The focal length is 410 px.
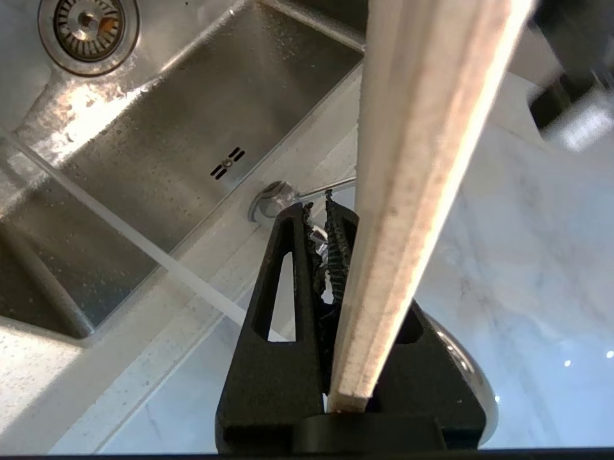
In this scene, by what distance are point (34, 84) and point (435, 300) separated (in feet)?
1.711

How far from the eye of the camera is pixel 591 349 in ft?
1.637

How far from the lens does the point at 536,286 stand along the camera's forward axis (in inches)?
20.88

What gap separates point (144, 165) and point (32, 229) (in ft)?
0.503

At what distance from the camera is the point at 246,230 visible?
0.526m

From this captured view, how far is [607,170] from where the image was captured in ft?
1.918

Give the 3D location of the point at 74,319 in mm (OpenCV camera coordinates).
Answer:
(-253, 97, 431)

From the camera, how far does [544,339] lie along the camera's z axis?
1.658ft

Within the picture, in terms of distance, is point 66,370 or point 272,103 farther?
point 272,103

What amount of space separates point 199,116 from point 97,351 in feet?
1.002

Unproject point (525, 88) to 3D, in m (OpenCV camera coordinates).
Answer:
(0.329, -0.214, 0.642)

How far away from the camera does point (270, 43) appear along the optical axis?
0.564 meters

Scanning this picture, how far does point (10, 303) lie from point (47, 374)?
7.9cm

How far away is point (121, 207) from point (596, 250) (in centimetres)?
59.6

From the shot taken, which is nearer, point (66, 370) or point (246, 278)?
point (66, 370)

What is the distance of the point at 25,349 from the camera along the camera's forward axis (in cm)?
33.7

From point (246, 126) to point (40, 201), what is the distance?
0.271m

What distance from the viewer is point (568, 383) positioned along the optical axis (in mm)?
486

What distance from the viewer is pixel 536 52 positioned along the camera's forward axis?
62.1cm

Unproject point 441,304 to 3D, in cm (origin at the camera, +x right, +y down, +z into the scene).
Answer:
(16.7, 9.3, 52.7)
